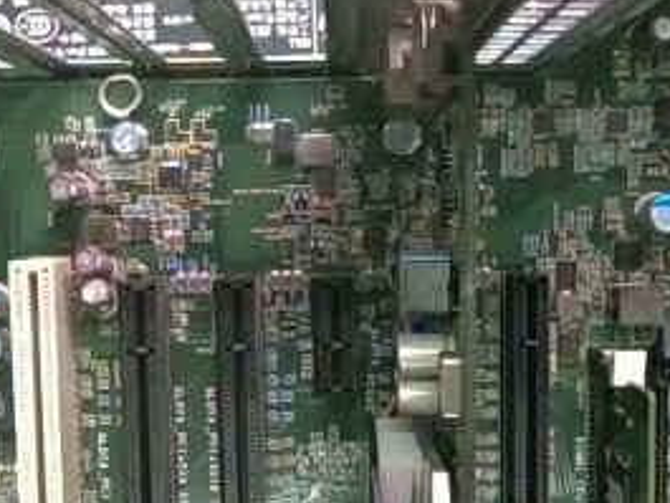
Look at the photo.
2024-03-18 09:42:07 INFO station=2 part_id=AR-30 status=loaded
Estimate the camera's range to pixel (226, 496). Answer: 21.8 centimeters.
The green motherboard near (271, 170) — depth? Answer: 21.5 centimeters.
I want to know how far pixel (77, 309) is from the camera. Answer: 21.4 centimeters.
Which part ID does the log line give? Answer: AR-30
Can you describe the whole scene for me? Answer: The photo looks down into what seems to be a computer, showing a green circuit board covered in small electronic parts. Several long slots, one cream and the others black, run up from the bottom edge. Metal framing with openings crosses the top.
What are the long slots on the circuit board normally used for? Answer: Plugging in expansion cards
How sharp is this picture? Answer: It is rather soft and blurry, so the fine print and small parts are hard to make out.
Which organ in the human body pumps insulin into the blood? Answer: The pancreas
